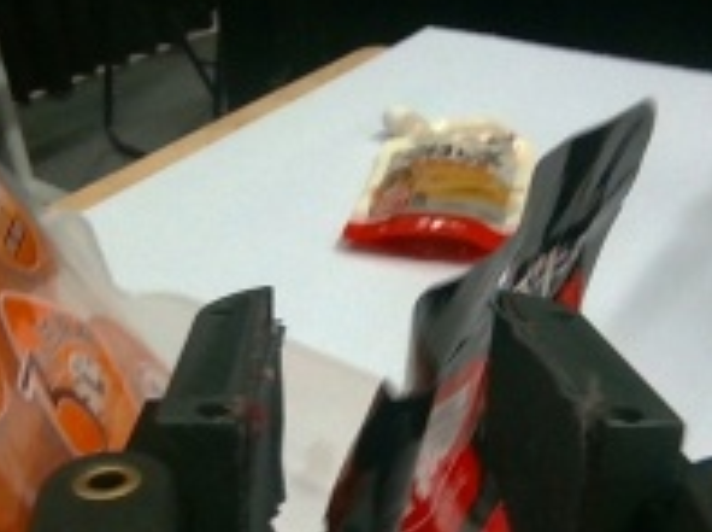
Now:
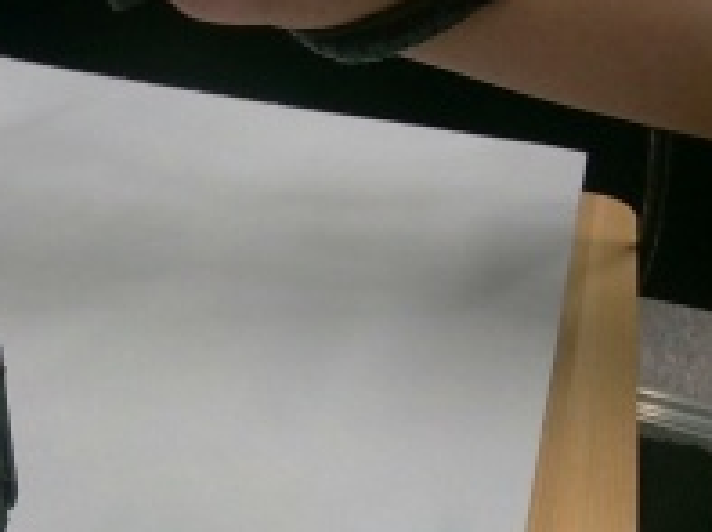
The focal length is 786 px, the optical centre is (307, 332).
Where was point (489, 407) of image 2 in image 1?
out of view
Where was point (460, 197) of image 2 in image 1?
out of view
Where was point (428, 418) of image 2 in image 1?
out of view
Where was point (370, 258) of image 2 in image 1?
out of view
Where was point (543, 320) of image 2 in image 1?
out of view
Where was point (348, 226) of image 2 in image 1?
out of view
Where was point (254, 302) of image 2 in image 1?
out of view
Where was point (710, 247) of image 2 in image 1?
out of view
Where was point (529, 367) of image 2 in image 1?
out of view
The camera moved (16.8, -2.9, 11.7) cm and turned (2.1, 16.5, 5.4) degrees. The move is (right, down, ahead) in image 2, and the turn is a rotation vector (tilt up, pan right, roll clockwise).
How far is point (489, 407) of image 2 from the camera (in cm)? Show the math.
Same point in image 1: out of view, so can't triangulate
Depth by eye ≈ 28.9 cm
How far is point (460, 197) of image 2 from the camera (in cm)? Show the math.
Same point in image 1: out of view, so can't triangulate
Depth by eye ≈ 43.6 cm
